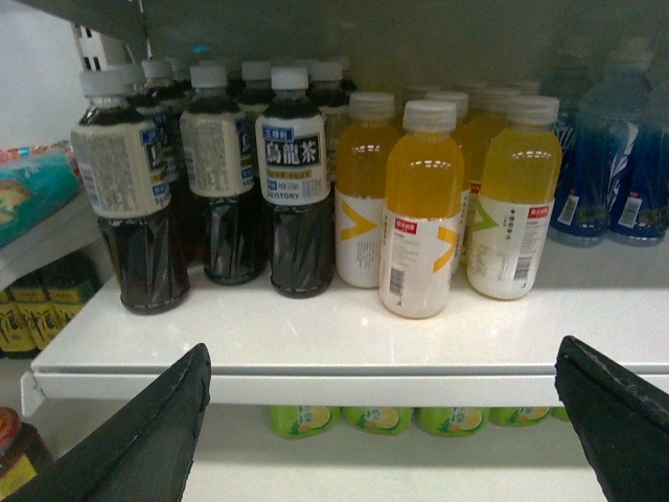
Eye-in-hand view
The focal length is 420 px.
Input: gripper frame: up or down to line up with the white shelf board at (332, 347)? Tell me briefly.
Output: Move down.
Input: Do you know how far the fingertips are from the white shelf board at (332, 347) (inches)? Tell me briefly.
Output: Around 10.4 inches to the white shelf board at (332, 347).
